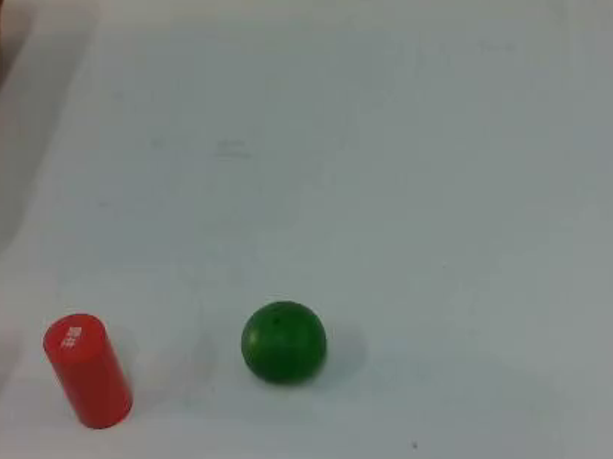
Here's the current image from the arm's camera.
Prompt: How far is the spot at (150, 82) from where the picture was taken? Answer in a sentence.
Response: The camera is 0.666 m from the spot at (150, 82).

Prompt: Answer this for the image: the spot at (114, 393) closer to the camera than the spot at (393, 219)?
Response: yep

Prompt: Where along the depth axis is the upright red cylinder @ (88, 370), counting from the camera? Answer in a sentence.
Response: I'd say 0.427 m.

Prompt: Check whether the distance from the camera to the green ball @ (283, 342) is below 0.9 m.
Response: yep

